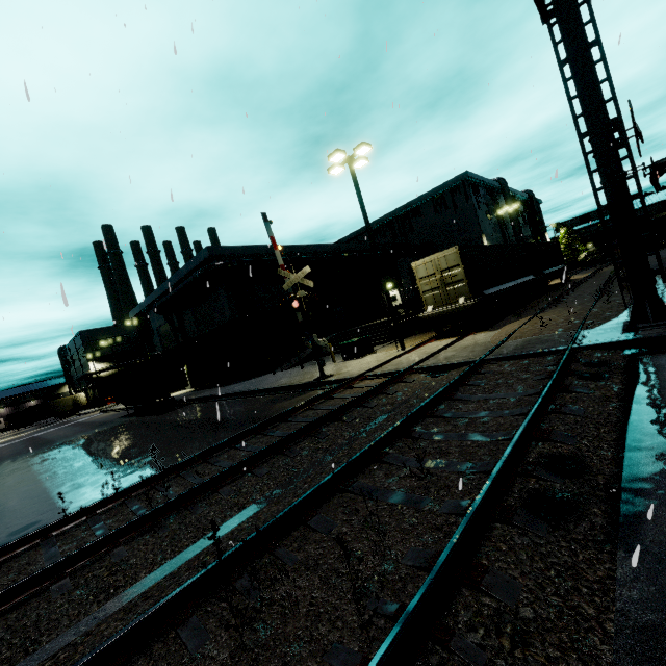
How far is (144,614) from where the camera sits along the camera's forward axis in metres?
2.95

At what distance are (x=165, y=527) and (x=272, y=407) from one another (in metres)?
7.93

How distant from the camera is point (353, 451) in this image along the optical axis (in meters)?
6.04

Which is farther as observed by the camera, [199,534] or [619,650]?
[199,534]

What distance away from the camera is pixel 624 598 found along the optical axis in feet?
7.39

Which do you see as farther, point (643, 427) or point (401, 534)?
point (643, 427)

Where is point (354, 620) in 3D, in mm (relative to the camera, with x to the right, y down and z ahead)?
(165, 2219, 2568)

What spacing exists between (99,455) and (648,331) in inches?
717

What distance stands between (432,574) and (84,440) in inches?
921

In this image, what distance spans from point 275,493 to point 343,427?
2.54m

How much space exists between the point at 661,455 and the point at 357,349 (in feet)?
48.7

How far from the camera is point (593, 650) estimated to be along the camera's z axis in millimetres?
2000

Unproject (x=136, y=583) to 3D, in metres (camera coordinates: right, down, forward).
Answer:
(-2.38, 3.03, 4.04)

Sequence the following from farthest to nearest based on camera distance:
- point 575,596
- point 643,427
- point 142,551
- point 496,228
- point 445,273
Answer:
point 496,228 → point 445,273 → point 142,551 → point 643,427 → point 575,596

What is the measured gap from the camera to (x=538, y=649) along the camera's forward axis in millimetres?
2053

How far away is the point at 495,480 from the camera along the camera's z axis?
346 cm

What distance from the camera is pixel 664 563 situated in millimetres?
2416

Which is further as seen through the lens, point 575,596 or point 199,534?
point 199,534

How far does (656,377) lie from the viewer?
5602 millimetres

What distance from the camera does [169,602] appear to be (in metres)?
3.05

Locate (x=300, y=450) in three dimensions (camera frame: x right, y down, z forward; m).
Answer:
(-0.67, 2.40, 6.82)

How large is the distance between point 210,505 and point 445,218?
149ft

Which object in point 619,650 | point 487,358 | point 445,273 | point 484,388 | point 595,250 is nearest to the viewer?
point 619,650
